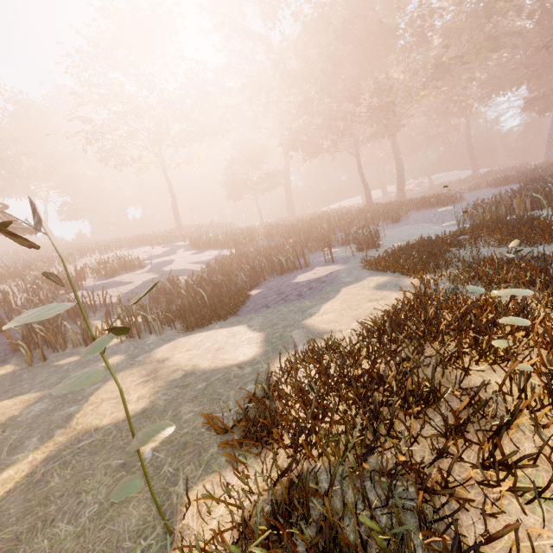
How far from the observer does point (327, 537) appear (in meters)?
1.96

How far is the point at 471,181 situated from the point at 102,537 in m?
63.6

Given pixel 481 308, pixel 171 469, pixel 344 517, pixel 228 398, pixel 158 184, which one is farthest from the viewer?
pixel 158 184

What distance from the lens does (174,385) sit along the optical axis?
552 cm

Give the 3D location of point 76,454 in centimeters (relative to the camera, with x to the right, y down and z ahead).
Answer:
(-304, 270, 420)

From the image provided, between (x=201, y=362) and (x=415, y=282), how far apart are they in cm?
617

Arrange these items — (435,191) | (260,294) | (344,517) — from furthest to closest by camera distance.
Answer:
1. (435,191)
2. (260,294)
3. (344,517)

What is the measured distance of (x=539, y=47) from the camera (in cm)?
3422

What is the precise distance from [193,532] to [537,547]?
8.74 feet

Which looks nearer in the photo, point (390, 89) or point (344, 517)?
point (344, 517)

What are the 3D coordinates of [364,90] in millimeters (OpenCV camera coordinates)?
(11617, -24665, 36625)

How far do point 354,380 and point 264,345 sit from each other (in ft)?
9.06

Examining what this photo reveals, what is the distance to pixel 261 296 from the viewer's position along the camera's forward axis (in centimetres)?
1105

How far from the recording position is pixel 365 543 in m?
2.12

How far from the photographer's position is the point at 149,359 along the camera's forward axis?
24.3 feet

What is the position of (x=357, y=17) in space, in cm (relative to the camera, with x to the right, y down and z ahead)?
(823, -2635, 2816)

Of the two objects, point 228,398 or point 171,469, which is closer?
point 171,469

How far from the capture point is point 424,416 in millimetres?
2898

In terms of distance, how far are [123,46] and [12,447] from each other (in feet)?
128

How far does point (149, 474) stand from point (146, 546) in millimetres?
923

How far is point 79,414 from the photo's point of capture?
5.45 meters

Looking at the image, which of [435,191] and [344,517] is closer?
[344,517]

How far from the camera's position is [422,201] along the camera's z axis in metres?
29.9
